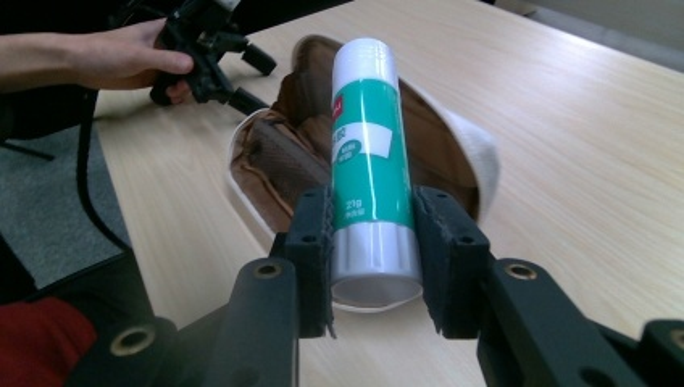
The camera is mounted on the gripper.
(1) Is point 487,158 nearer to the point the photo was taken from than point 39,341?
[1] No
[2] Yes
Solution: [2] Yes
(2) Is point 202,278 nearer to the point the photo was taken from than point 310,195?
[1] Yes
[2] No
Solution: [2] No
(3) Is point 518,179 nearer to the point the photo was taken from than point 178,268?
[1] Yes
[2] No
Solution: [2] No
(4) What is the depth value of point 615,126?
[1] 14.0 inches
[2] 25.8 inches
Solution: [1] 14.0 inches
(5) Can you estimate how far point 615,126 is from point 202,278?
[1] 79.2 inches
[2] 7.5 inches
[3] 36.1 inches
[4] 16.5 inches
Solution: [4] 16.5 inches
